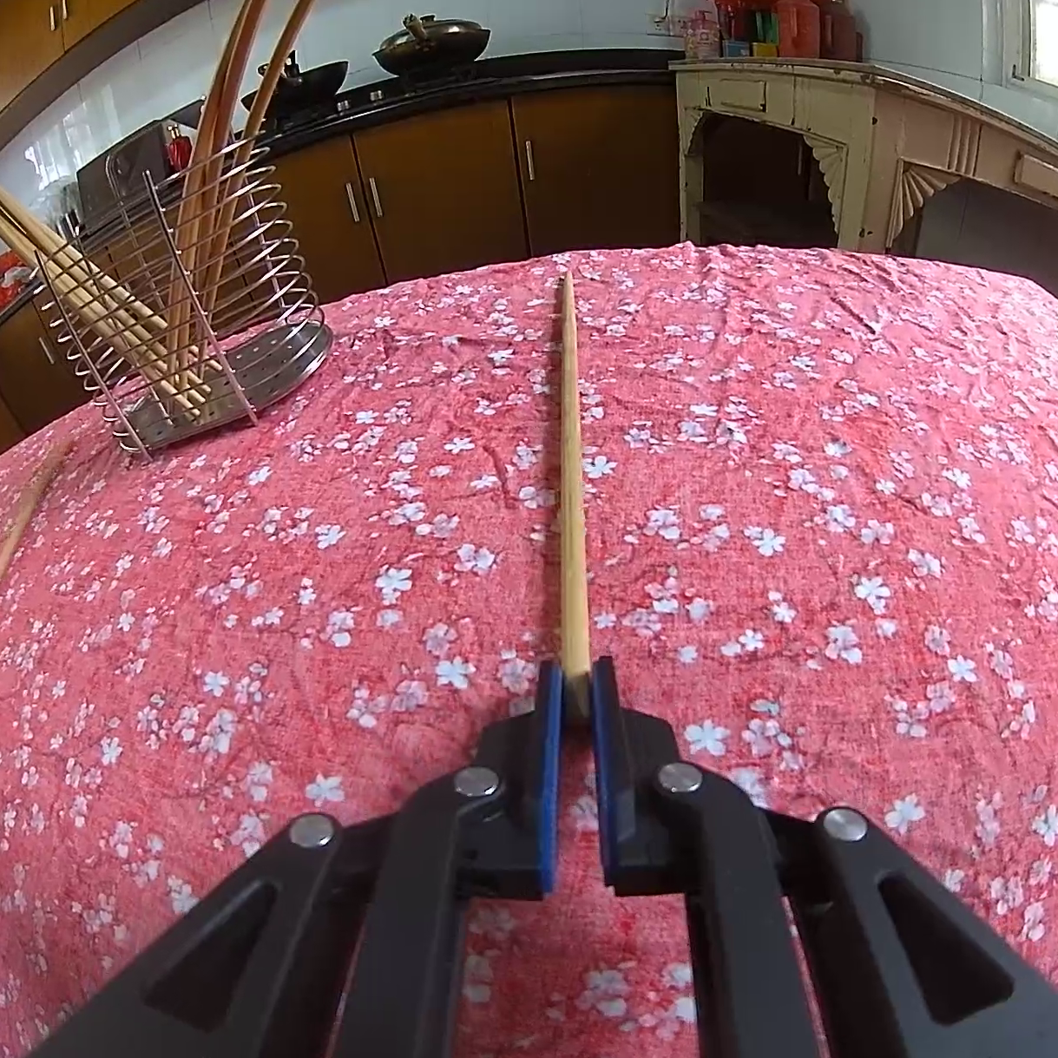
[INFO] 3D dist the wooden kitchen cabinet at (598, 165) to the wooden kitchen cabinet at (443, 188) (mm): 373
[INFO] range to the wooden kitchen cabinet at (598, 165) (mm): 1039
